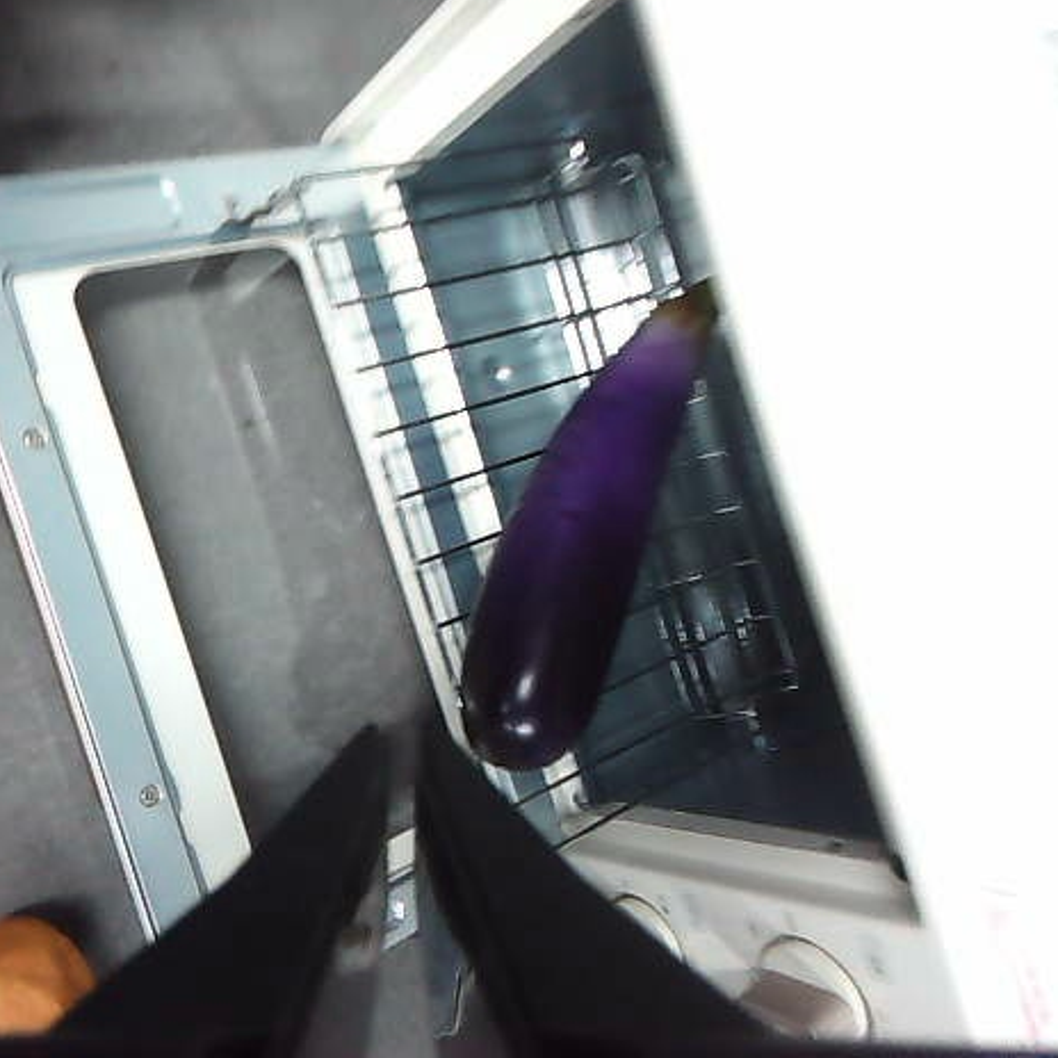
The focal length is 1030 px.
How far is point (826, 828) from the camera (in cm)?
32.0
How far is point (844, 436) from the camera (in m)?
0.271
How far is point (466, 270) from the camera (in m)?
0.428
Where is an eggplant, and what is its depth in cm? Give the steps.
Position in the image: (584, 566)
Edge pixels: (523, 499), (647, 538)
Size in the image = sqrt((647 - 523)^2 + (538 - 499)^2) = 130 px
Actual size: about 4.5 cm
Distance from the camera = focal length * actual size / size in the image = 1030 * 4.5 / 130 = 35.7 cm
